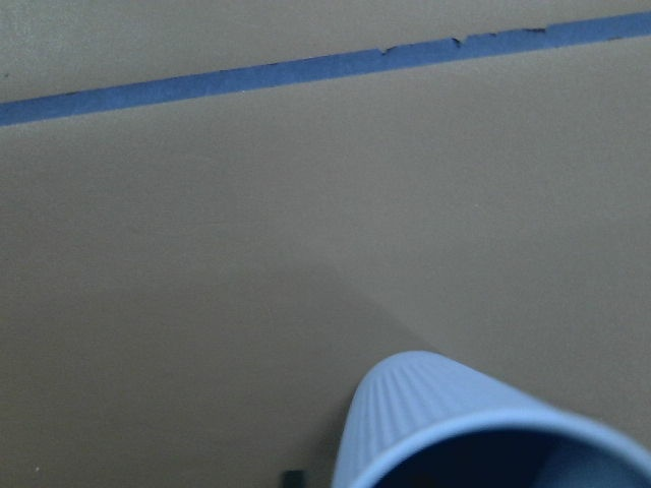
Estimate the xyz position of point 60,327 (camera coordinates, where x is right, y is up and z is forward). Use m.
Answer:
(-0.116, -0.035, 0.206)

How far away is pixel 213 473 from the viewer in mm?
205

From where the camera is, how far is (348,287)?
0.202m

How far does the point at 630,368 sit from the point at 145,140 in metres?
0.228

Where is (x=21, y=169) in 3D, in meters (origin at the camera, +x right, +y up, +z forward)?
(-0.132, 0.034, 0.205)

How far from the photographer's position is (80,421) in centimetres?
20.6

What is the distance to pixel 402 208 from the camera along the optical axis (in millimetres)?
201

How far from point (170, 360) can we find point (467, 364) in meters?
0.127

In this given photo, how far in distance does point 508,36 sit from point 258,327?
6.40 inches

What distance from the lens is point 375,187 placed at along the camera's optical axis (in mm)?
201

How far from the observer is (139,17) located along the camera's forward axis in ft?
0.666

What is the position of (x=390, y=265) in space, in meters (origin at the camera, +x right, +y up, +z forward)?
(0.027, -0.008, 0.202)

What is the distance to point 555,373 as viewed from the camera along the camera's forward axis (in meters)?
0.200

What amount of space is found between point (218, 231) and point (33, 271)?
8.3cm

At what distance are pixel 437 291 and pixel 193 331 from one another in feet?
0.348

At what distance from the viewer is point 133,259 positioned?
205mm

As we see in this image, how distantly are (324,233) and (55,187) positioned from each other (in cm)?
11.9

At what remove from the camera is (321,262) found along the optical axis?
0.202 m
